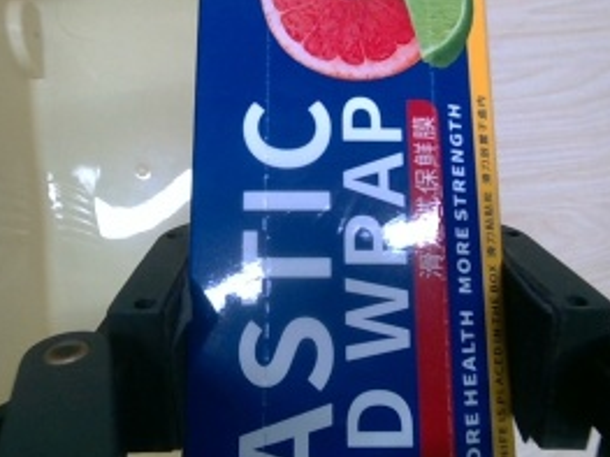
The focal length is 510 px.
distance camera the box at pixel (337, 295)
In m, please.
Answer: around 0.085 meters
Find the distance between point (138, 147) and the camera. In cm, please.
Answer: around 35.1 centimeters
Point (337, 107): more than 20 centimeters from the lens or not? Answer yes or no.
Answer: no
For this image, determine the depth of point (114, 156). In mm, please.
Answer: around 348 millimeters
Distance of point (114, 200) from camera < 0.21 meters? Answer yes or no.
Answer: no
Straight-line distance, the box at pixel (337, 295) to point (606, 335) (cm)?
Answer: around 4.0 centimeters
